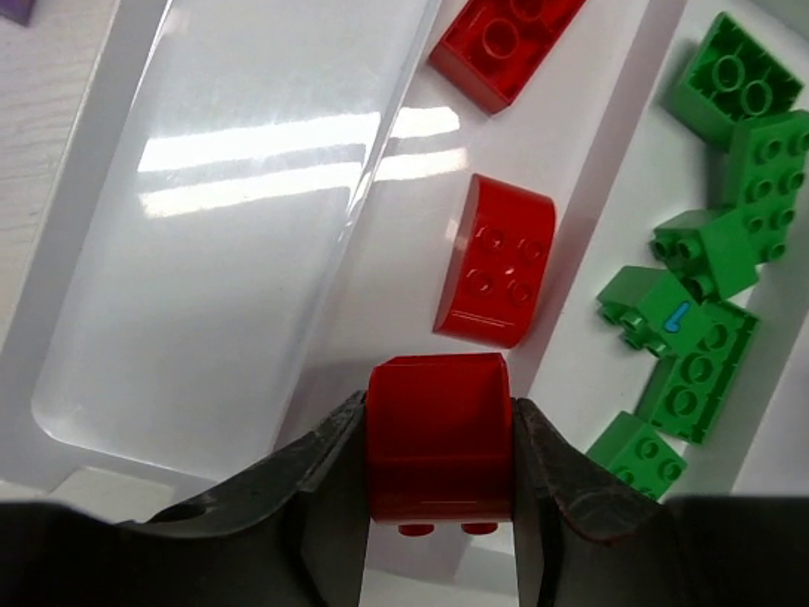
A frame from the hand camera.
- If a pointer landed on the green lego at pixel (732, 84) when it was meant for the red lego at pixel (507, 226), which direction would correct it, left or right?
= left
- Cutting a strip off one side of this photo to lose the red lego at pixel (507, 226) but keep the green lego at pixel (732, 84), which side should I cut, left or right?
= left
